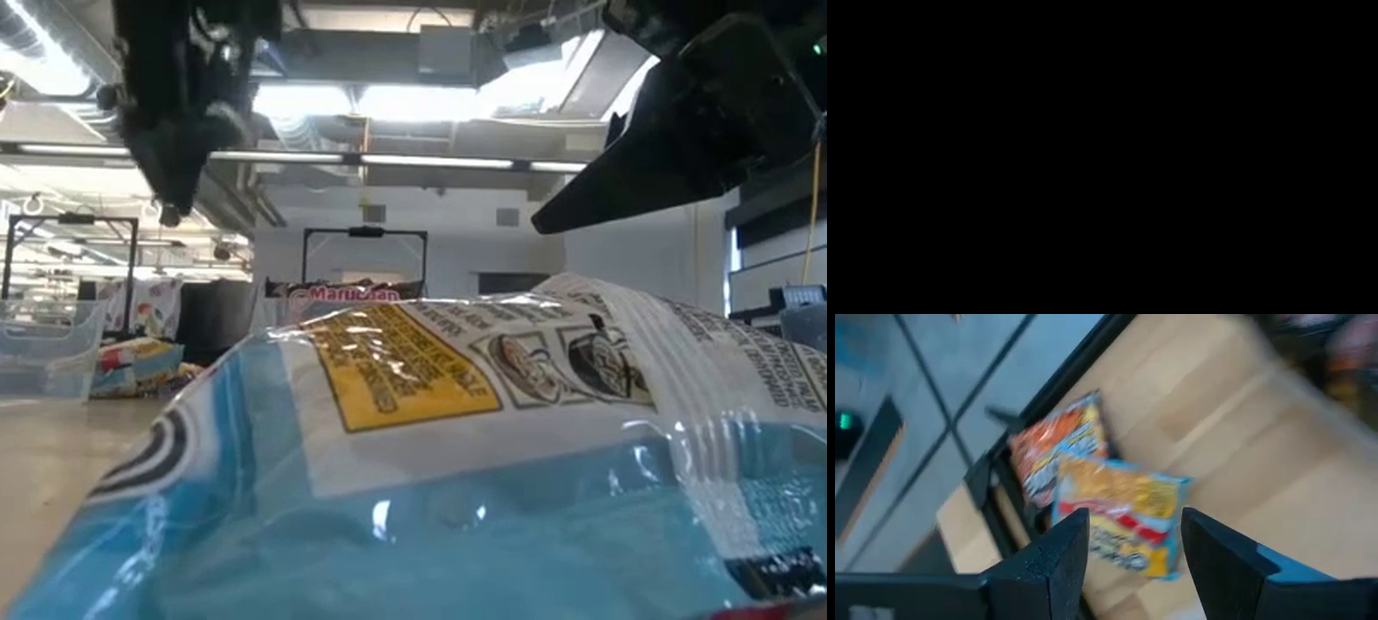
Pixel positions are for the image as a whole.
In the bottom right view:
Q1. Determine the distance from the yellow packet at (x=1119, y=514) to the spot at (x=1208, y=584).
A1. 17.0 centimeters.

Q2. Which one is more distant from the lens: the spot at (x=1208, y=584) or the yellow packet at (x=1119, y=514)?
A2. The yellow packet at (x=1119, y=514).

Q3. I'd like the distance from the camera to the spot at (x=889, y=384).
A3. 223.3 centimeters.

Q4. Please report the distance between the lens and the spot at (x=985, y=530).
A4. 41.0 centimeters.

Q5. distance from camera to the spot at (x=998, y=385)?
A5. 159.0 centimeters.

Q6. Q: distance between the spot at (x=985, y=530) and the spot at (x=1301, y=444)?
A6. 40.7 centimeters.

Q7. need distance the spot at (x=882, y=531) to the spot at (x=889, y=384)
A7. 119.5 centimeters.

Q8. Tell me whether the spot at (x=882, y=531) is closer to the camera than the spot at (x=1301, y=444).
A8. No.

